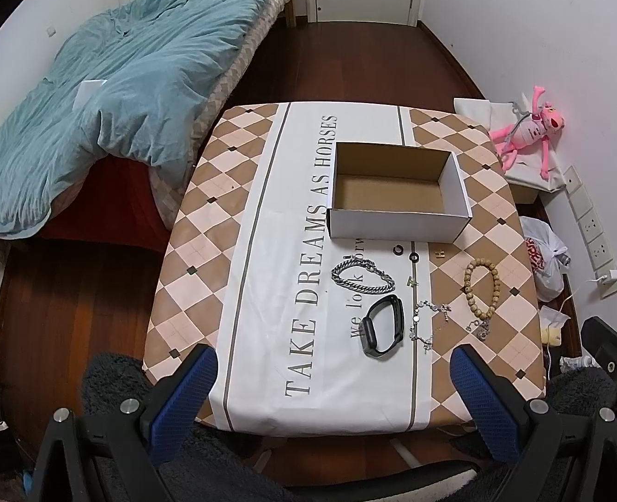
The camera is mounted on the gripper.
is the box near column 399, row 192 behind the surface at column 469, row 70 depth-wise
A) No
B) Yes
A
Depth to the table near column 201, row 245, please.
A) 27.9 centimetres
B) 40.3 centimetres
B
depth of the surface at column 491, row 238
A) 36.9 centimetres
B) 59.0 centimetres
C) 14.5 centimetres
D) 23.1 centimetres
A
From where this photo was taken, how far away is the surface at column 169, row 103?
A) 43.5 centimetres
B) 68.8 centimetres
A
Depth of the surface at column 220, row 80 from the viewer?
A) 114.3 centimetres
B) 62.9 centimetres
B
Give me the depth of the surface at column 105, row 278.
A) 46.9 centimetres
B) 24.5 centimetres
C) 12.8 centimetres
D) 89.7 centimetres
D
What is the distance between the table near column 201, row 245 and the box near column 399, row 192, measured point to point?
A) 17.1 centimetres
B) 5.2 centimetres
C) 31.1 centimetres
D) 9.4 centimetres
C
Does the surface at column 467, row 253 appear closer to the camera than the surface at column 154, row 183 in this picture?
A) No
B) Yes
B
